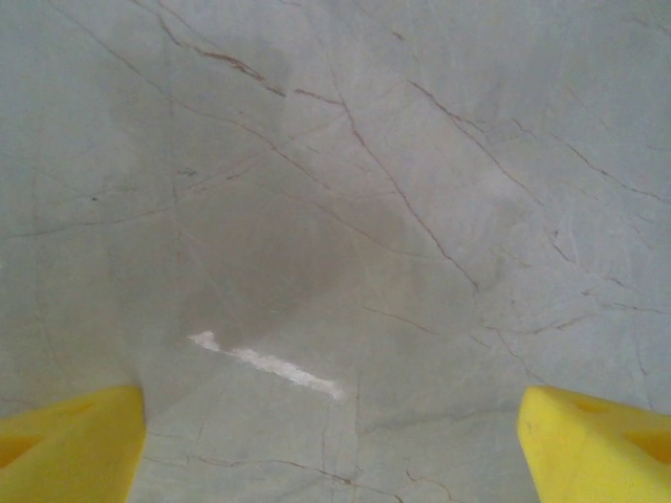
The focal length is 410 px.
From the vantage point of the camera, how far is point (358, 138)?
0.086 meters

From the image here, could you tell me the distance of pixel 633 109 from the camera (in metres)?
0.103

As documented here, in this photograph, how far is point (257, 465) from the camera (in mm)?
108

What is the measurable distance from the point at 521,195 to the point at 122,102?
9.1 centimetres

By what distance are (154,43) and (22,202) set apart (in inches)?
1.46

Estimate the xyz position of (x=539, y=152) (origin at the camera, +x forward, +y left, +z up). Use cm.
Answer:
(9.9, -5.1, 2.4)

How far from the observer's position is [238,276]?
3.51 inches

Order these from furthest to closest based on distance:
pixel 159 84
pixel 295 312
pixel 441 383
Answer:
pixel 441 383 → pixel 295 312 → pixel 159 84

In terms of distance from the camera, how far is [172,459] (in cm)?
10.0

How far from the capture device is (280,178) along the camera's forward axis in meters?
0.085

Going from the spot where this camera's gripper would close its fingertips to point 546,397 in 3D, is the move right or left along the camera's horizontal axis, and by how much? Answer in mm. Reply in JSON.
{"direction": "right", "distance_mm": 43}

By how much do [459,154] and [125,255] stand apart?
0.075 meters

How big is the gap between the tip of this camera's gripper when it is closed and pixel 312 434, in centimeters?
2.2

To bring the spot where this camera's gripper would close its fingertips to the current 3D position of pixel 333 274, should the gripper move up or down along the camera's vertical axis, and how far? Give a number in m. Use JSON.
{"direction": "up", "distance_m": 0.030}

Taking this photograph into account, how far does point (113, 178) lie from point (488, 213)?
0.083 m

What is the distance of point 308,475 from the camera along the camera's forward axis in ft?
0.373

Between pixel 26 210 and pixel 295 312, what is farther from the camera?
pixel 295 312

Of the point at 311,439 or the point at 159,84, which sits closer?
the point at 159,84

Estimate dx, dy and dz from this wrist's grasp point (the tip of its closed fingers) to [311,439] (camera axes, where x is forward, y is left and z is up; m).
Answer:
(0.017, 0.005, -0.015)

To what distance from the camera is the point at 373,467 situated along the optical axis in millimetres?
120

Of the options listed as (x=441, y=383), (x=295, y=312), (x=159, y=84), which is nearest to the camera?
(x=159, y=84)

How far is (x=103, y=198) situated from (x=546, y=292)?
0.113 metres

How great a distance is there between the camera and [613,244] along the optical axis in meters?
0.116

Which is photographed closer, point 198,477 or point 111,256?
point 111,256

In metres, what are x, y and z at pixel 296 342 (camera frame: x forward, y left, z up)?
(0.098, 0.008, -0.021)

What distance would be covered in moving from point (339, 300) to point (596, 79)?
0.081 metres

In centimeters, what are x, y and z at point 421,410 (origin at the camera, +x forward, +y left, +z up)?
(11.7, -2.6, -4.5)
